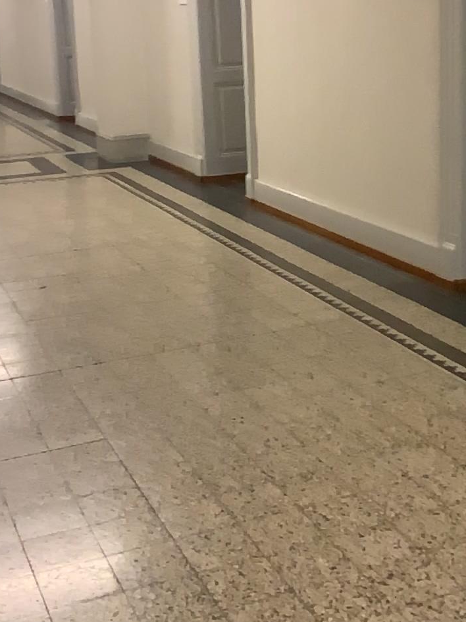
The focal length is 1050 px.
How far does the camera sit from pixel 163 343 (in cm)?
473

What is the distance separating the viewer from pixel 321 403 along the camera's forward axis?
4005 millimetres

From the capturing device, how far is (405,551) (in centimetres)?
297

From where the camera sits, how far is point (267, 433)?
148 inches

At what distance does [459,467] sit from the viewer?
3441 millimetres

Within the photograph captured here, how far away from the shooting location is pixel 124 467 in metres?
3.56

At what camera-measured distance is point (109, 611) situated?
277cm
